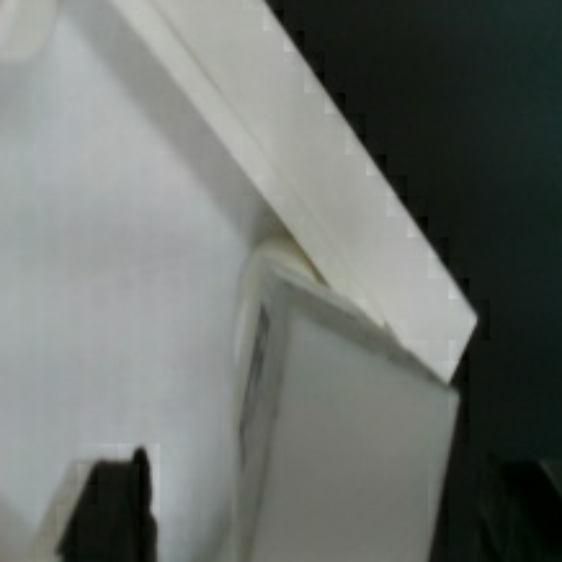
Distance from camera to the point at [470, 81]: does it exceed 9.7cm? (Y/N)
Y
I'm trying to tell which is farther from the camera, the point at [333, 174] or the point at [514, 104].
point at [514, 104]
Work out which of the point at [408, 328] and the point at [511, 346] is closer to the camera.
point at [408, 328]
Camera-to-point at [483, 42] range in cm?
15.5
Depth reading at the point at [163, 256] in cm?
15.8
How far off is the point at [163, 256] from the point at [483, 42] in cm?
13.1
